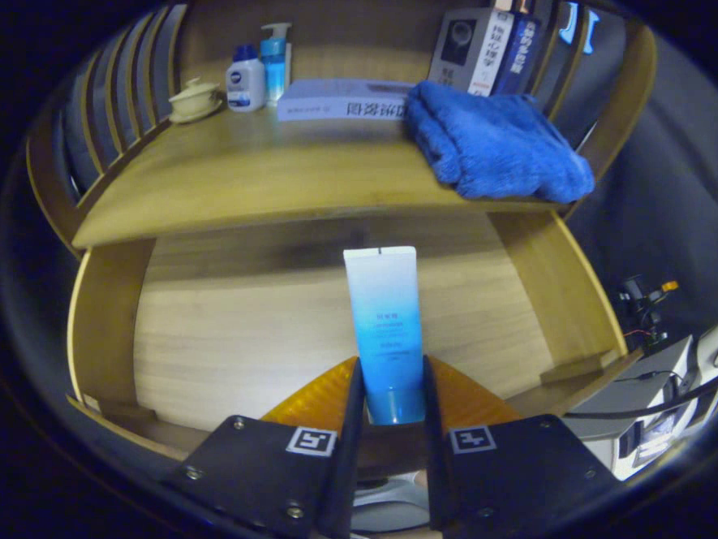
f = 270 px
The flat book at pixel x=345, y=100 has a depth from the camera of 25 cm.
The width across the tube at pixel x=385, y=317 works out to 3 cm.
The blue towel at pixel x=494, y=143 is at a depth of 17 cm.
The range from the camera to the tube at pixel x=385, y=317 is 13 cm.
